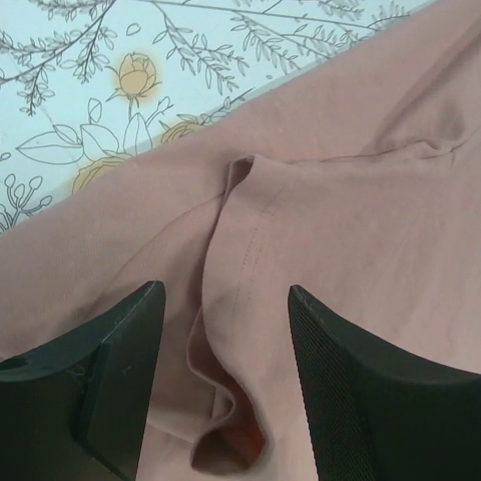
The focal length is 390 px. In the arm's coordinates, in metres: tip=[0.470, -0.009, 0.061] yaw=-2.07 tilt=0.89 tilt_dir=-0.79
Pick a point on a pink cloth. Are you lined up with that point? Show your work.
Pink cloth: pixel (385, 182)
Going straight down, the gripper lands at: (203, 282)
Gap right in the picture ≈ 0.099 m
Gap up in the picture ≈ 0.048 m
Picture right, in the arm's axes = (cos(yaw), sin(yaw)) = (cos(-2.07), sin(-2.07)) = (-0.479, -0.878)
Picture up, in the arm's axes = (-sin(yaw), cos(yaw)) = (0.878, -0.479)
Move = gap right × picture right + gap up × picture up = 0.099 × (-0.479, -0.878) + 0.048 × (0.878, -0.479) = (-0.005, -0.110) m
New position = tip + move = (0.470, -0.009) + (-0.005, -0.110) = (0.465, -0.119) m
Length of the move = √((-0.005)² + (-0.110)²) = 0.110 m
Lined up (within 0.02 m)? 0.110 ≥ 0.02, so no
